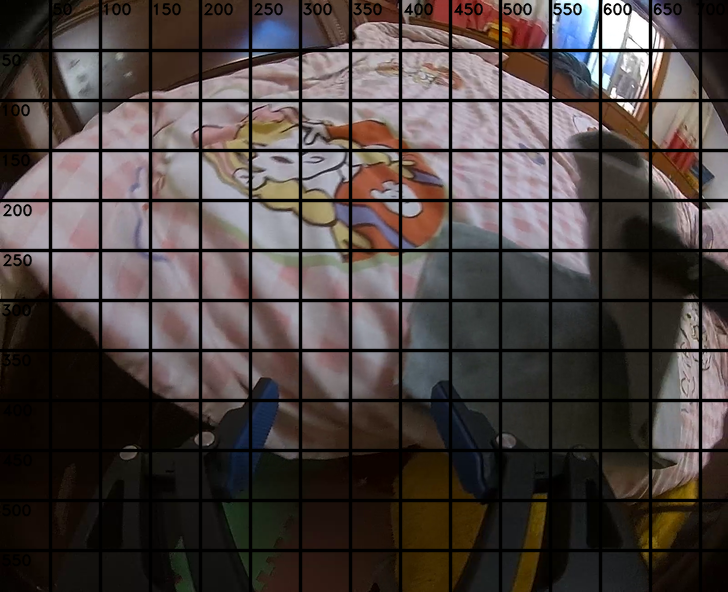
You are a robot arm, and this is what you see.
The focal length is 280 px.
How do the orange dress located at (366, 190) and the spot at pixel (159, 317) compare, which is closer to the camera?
spot at pixel (159, 317)
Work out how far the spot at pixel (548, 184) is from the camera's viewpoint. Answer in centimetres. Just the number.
30.1
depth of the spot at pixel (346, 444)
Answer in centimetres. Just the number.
18.7
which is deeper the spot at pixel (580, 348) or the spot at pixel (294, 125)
spot at pixel (294, 125)
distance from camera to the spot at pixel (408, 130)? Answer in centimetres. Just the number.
28.2
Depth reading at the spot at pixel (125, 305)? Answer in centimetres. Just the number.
10.7
